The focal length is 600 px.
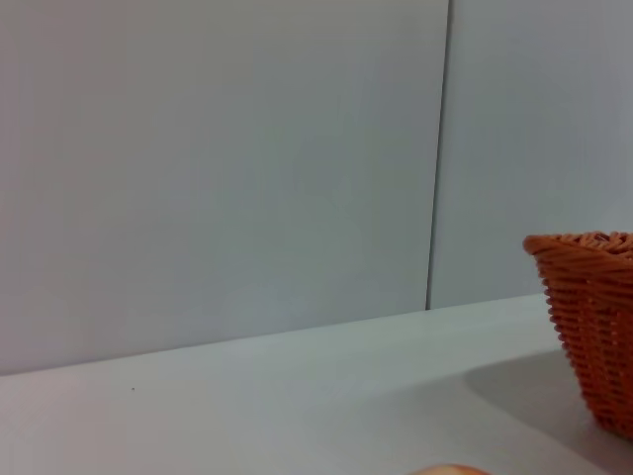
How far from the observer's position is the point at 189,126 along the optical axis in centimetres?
51.0

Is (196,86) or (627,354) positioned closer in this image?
(627,354)

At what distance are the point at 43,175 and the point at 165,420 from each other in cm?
21.1

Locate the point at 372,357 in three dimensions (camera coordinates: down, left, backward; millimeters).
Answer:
(106, -56, -544)

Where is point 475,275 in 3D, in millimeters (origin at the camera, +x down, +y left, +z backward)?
(40, -186, -680)

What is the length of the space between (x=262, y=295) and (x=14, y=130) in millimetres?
252

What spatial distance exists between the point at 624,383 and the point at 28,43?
478mm

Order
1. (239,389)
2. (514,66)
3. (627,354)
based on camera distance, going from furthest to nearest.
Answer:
(514,66) → (239,389) → (627,354)

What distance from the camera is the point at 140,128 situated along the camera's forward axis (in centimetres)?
49.4

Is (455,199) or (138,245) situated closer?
(138,245)

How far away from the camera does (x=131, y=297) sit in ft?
1.722

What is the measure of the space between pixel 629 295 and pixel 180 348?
36.8 cm

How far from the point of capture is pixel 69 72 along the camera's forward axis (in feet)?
1.517

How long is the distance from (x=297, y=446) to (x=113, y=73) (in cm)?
31.3

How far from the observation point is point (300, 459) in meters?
0.388

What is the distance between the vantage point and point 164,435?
41.2cm

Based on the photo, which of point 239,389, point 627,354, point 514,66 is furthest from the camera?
point 514,66

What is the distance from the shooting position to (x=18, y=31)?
440 millimetres

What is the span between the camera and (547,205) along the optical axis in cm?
69.7

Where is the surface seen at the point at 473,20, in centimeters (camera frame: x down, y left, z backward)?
(-21.4, -15.9, -59.2)

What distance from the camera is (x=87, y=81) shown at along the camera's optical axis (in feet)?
1.540

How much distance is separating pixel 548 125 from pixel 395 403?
378 mm
